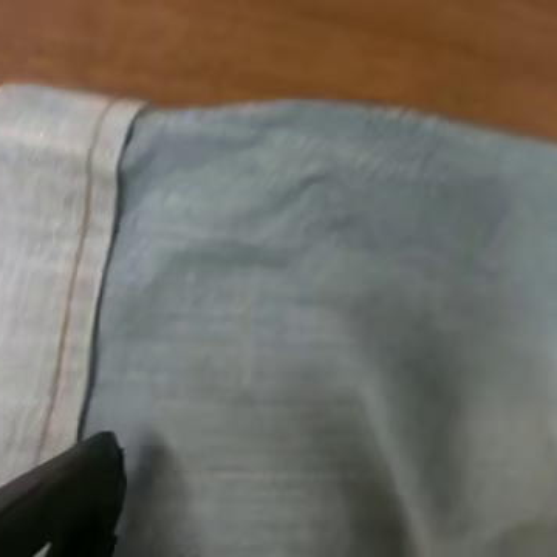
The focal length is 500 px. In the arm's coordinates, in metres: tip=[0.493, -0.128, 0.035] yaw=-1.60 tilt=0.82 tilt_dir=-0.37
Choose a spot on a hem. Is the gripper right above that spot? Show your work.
Hem: pixel (39, 294)
Where the gripper would land: (289, 450)
Error right in the picture ≈ -0.066 m
Error up in the picture ≈ 0.037 m
Picture right, in the arm's axes = (cos(yaw), sin(yaw)) = (cos(-1.60), sin(-1.60)) = (-0.029, -1.000)
Picture up, in the arm's axes = (-sin(yaw), cos(yaw)) = (1.000, -0.029)
Move = error right * picture right + error up * picture up = -0.066 * (-0.029, -1.000) + 0.037 * (1.000, -0.029) = (0.039, 0.065) m
Goal = tip + move = (0.493, -0.128) + (0.039, 0.065) = (0.532, -0.063) m
Length of the move = sqrt(0.039^2 + 0.065^2) = 0.076 m
Lined up (within 0.02 m)? 0.076 >= 0.02, so no
